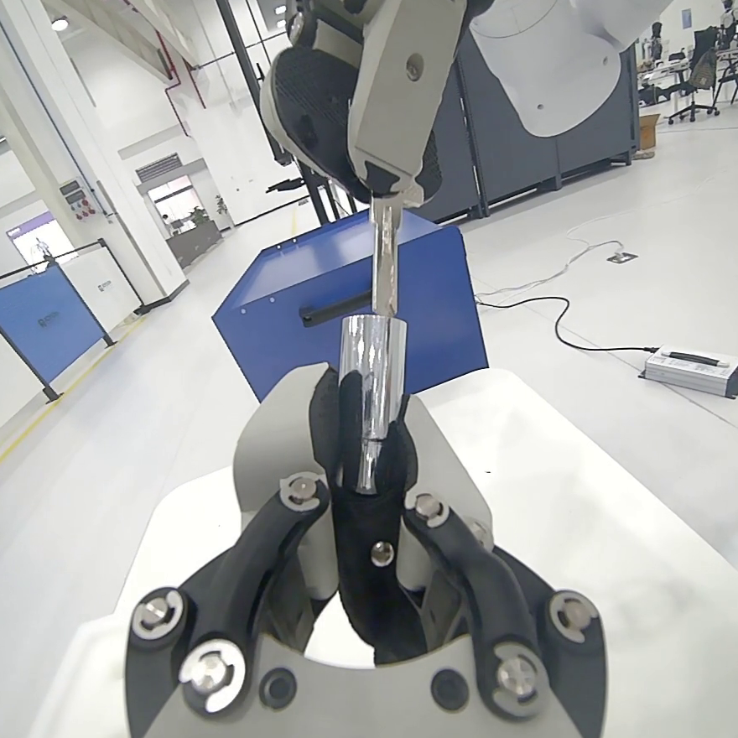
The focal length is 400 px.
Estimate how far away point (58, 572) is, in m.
1.566
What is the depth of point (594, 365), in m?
1.566
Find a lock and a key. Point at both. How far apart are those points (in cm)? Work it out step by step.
Lock: pixel (373, 374), depth ≈ 11.3 cm
Key: pixel (384, 267), depth ≈ 12.0 cm
Offset in the image plane ≈ 3.3 cm
Depth offset = 12.0 − 11.3 = 0.7 cm
Distance = √(offset in the image plane² + depth offset²) = √(3.3² + 0.7²) = 3.4 cm
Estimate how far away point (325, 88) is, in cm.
11.1
